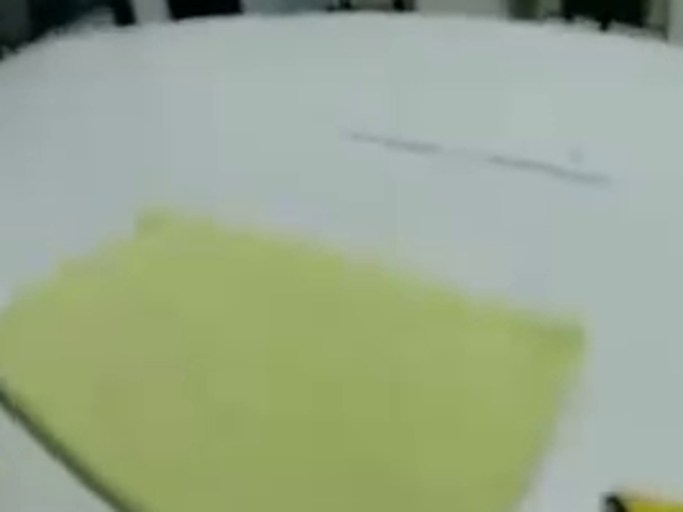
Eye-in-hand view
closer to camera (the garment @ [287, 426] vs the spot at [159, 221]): garment @ [287, 426]
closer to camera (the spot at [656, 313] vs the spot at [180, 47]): spot at [656, 313]
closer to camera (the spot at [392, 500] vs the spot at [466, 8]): spot at [392, 500]
